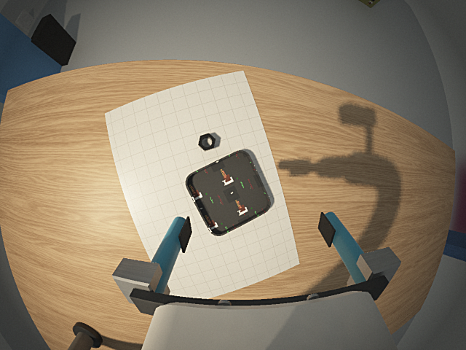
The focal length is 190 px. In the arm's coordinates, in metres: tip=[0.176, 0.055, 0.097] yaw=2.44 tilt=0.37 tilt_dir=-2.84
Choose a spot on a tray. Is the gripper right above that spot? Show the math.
Tray: at (228, 192)
Spot straight below the gripper: (225, 192)
Offset right in the picture ≈ 0.005 m
Offset up in the picture ≈ -0.001 m
Picture right, in the arm's axes = (cos(yaw), sin(yaw)) = (cos(2.44), sin(2.44)) = (-0.764, 0.645)
Picture up, in the arm's axes = (-sin(yaw), cos(yaw)) = (-0.645, -0.764)
Move = offset right × picture right + offset up × picture up = 0.005 × (-0.764, 0.645) + (-0.001) × (-0.645, -0.764) = (-0.003, 0.004) m
Goal = tip + move = (0.176, 0.055) + (-0.003, 0.004) = (0.173, 0.059) m
Distance to move = √((-0.003)² + 0.004²) = 0.005 m
Lined up (within 0.02 m)? 0.005 < 0.02, so yes
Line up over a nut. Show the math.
Nut: at (208, 136)
Spot straight below the gripper: (225, 192)
Offset right in the picture ≈ -0.026 m
Offset up in the picture ≈ 0.092 m
Picture right, in the arm's axes = (cos(yaw), sin(yaw)) = (cos(2.44), sin(2.44)) = (-0.764, 0.645)
Picture up, in the arm's axes = (-sin(yaw), cos(yaw)) = (-0.645, -0.764)
Move = offset right × picture right + offset up × picture up = -0.026 × (-0.764, 0.645) + 0.092 × (-0.645, -0.764) = (-0.039, -0.087) m
Goal = tip + move = (0.176, 0.055) + (-0.039, -0.087) = (0.137, -0.032) m
Distance to move = √((-0.039)² + (-0.087)²) = 0.095 m
Already lined up (within 0.02 m)? 0.095 ≥ 0.02, so no
